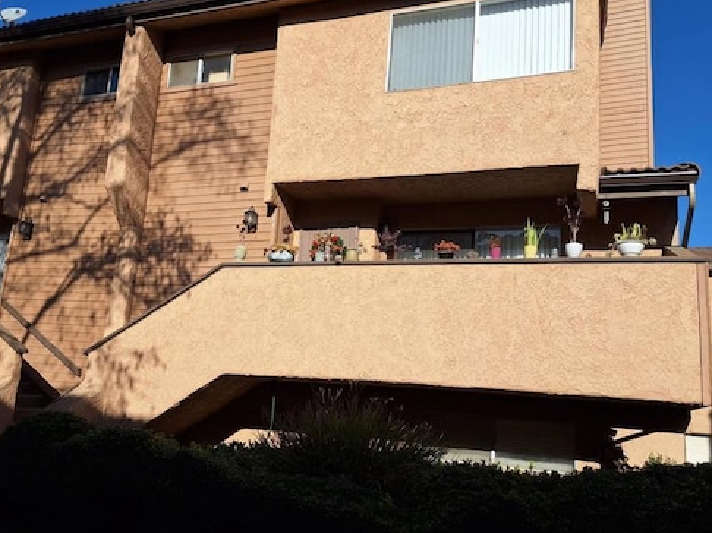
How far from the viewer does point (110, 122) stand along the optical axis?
13257 mm

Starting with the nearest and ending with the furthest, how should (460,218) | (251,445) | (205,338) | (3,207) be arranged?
(251,445) < (205,338) < (460,218) < (3,207)

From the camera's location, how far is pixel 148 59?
504 inches

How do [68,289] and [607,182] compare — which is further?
[68,289]

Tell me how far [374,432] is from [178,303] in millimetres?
4108

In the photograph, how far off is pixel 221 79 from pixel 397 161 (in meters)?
4.69

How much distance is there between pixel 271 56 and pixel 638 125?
693 centimetres

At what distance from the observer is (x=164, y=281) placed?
12.1m

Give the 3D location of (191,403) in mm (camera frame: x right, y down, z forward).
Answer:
(-2469, 2053, 9654)

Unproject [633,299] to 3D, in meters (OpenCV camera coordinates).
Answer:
(3.19, 0.38, 7.41)

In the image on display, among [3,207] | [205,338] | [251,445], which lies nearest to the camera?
[251,445]

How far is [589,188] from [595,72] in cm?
170

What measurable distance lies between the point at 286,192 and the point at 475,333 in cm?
472

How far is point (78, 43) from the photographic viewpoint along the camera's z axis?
45.0 ft

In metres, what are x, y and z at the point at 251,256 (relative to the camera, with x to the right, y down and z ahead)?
(-1.84, -0.16, 11.33)

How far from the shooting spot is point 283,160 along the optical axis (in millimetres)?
10899

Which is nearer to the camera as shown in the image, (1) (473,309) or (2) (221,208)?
(1) (473,309)

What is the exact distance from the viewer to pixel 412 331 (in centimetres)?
833

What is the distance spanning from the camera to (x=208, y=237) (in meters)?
11.9

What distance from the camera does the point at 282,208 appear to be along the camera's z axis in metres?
11.2

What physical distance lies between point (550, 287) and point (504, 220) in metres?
3.19

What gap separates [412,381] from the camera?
8201mm
